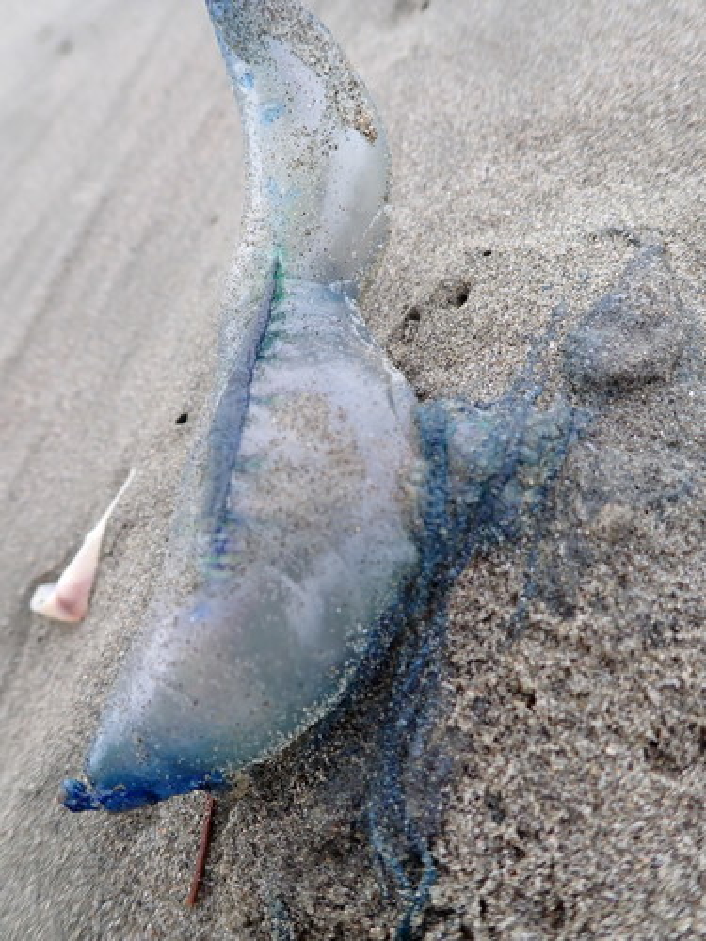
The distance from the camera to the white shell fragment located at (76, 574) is 9 in.
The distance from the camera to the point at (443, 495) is 6 in.
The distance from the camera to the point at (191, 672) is 6 in.
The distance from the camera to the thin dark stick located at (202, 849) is 7 in.
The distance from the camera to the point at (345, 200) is 7 in.
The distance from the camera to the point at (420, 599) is 6 in.
